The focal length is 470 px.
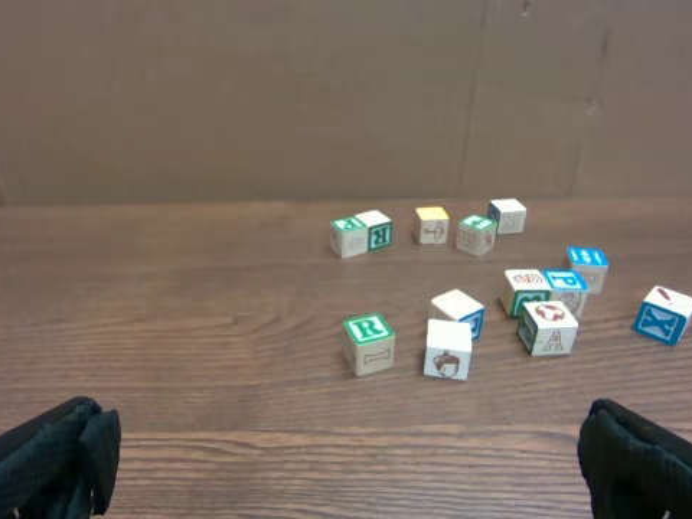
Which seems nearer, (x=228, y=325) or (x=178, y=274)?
(x=228, y=325)

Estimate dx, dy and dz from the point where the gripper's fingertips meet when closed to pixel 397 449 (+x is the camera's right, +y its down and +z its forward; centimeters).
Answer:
(3.5, 8.2, 19.2)

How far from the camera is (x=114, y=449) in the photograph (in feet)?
0.33

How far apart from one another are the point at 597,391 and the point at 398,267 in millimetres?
207

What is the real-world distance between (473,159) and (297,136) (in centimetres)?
22.7

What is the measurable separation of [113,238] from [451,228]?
39.1cm

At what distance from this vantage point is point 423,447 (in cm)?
28.7

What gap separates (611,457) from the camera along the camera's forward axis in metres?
0.08

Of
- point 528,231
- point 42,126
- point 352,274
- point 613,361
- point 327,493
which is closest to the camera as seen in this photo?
point 327,493

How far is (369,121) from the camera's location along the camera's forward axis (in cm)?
58.3

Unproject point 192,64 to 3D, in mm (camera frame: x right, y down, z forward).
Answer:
(-185, -235, 555)

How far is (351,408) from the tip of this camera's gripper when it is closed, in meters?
0.23

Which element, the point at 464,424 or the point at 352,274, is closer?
the point at 464,424

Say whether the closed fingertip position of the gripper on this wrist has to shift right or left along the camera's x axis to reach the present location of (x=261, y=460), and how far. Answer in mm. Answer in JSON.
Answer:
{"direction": "left", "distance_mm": 47}

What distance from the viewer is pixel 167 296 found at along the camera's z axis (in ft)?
1.40

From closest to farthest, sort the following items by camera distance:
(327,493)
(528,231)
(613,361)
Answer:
1. (327,493)
2. (613,361)
3. (528,231)

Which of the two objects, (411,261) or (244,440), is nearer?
(244,440)

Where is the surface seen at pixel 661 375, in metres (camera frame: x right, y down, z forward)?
(0.226, 0.083, 0.340)

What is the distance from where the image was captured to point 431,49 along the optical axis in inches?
21.28

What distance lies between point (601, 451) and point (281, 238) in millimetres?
463

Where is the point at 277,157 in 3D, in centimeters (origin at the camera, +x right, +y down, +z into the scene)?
(-9.0, -13.3, 61.1)

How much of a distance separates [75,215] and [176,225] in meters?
0.15

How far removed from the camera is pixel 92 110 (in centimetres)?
58.9

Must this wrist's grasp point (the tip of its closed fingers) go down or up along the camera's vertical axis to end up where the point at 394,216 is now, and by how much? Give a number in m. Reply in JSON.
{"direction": "up", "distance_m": 0.086}

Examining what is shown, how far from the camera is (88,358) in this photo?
35.5 cm

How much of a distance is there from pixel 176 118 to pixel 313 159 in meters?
0.18

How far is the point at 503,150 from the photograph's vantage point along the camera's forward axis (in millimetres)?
600
